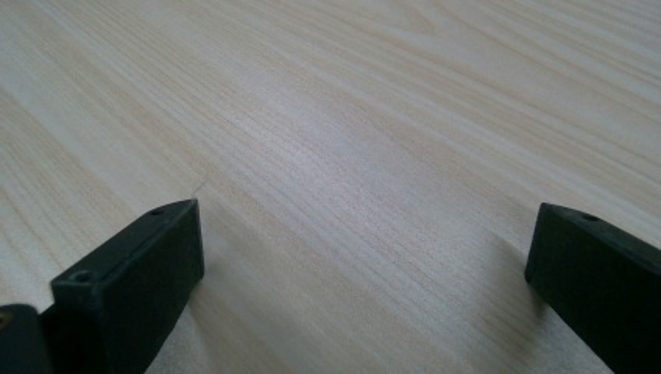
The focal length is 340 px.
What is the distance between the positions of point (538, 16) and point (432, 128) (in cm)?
8.2

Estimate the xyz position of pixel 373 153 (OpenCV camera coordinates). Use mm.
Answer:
(15, -12, 117)

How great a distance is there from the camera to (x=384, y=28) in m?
0.144

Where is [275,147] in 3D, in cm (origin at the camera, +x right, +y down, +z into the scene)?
(-1.9, -1.4, 11.8)

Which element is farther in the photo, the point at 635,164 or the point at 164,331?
the point at 635,164

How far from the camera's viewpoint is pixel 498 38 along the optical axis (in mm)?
142

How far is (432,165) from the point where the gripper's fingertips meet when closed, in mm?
30

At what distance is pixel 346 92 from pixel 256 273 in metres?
0.074

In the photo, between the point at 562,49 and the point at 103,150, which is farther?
the point at 562,49

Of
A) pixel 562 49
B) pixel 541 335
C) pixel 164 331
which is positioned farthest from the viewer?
pixel 562 49

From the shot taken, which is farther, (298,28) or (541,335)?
(298,28)

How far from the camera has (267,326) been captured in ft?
0.303

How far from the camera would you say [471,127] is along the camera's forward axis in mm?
121

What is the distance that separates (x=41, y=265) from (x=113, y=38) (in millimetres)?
98

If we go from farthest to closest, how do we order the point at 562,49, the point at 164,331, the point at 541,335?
the point at 562,49 → the point at 541,335 → the point at 164,331

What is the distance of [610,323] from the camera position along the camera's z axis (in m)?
0.064

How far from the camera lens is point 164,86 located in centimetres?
13.1

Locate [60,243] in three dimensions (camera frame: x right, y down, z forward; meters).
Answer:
(-0.083, 0.017, 0.103)

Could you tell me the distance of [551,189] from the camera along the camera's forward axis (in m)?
0.110

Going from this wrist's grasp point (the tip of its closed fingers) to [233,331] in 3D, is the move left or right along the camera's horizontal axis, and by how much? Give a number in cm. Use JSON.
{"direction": "left", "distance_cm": 3.5}

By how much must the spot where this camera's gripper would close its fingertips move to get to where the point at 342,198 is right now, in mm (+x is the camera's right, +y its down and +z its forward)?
(-5, -5, -3)

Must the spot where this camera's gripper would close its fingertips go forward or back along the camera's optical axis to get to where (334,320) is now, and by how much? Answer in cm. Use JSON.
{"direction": "back", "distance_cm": 1.9}

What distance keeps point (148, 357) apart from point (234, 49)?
0.118 metres

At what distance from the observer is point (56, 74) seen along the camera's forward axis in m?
0.135

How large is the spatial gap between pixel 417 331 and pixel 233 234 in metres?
0.060

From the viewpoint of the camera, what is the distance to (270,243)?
10.3cm
